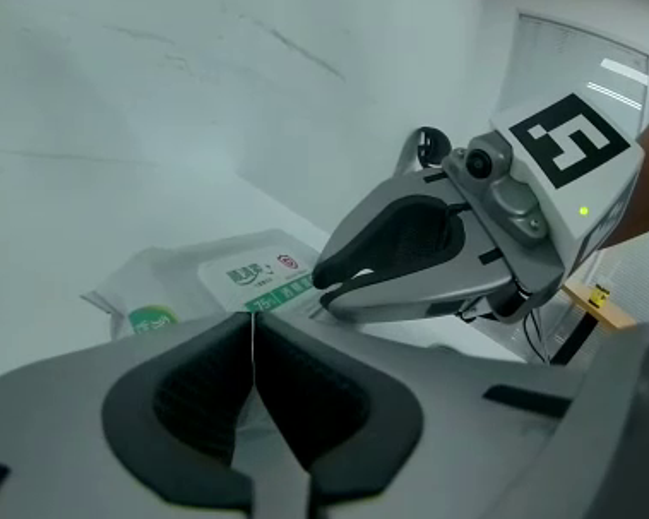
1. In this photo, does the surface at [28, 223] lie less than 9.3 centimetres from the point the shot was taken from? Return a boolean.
False
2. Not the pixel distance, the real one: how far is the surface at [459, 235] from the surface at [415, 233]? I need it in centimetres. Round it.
About 4 centimetres
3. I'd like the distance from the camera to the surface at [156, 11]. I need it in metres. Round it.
About 0.22 metres
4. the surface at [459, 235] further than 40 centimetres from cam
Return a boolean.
False
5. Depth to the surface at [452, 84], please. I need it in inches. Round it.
About 63 inches
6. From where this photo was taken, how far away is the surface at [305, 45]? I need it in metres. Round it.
About 0.49 metres
